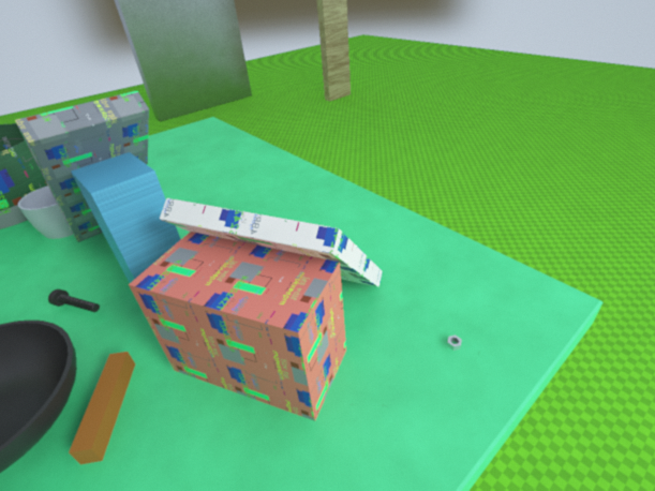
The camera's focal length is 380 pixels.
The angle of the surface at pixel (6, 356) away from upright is 38°.
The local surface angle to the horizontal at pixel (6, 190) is 84°.
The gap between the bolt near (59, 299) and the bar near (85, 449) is 3 inches.
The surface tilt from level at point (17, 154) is 89°.
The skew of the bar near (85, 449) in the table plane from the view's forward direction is 3°.
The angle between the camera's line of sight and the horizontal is 38°.
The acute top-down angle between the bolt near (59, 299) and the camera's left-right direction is 21°.
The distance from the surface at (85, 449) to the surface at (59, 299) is 7 inches.
